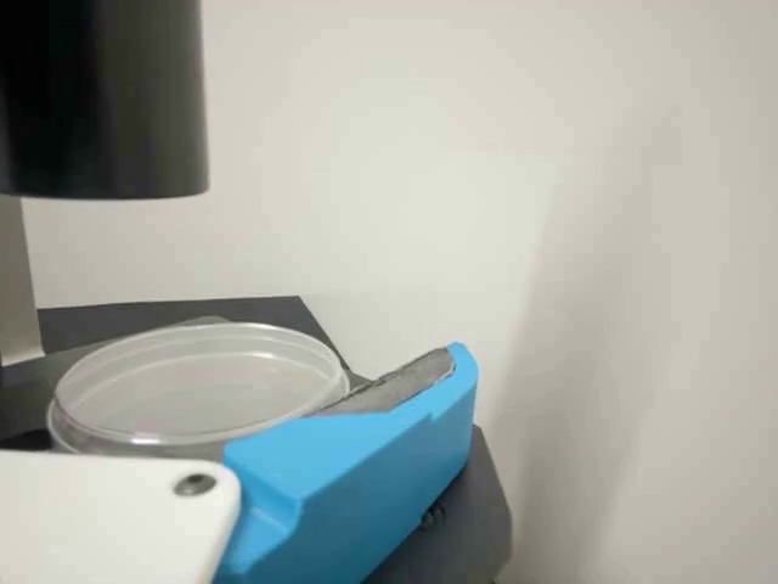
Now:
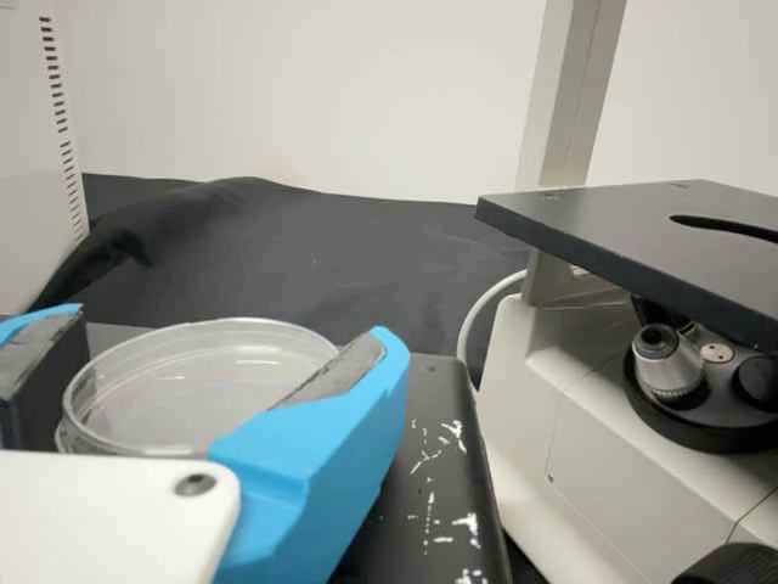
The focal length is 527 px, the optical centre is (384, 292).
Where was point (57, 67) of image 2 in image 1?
out of view
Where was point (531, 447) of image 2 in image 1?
out of view
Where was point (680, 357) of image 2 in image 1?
out of view
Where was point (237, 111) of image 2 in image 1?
out of view
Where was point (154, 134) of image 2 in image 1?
out of view
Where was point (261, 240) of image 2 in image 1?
out of view
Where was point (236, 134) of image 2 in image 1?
out of view
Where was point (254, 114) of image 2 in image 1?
out of view
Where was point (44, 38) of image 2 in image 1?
out of view
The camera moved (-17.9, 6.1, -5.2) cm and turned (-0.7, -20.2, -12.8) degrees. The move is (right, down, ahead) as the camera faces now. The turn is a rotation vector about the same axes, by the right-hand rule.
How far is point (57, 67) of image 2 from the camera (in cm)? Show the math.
Match in image 1: out of view, so can't triangulate
Depth by eye ≈ 51.6 cm
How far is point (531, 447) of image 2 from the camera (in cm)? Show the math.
Match in image 1: out of view, so can't triangulate
Depth by eye ≈ 27.5 cm
